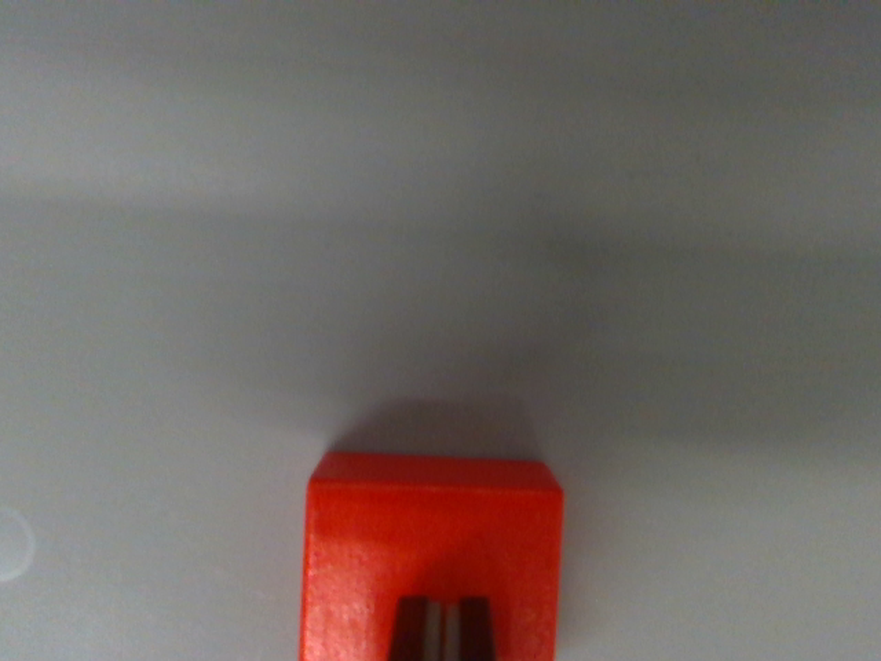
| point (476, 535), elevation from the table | 0.02 meters |
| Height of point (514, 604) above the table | 0.02 meters |
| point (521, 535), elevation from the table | 0.02 meters |
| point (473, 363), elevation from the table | 0.00 meters |
